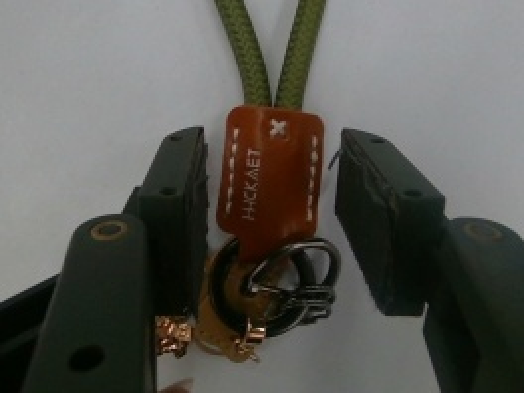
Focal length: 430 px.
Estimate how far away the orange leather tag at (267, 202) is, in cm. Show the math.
Real size ≈ 3.8 cm
Endpoints: (263, 259), (276, 110)
Size in the image = √((276 − 263)² + (259 − 110)²) = 150 px
Distance = focal length × real size ÷ size in the image = 430 × 3.8 ÷ 150 = 10.9 cm
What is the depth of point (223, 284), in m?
0.11
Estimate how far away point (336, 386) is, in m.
0.13
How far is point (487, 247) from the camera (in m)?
0.07
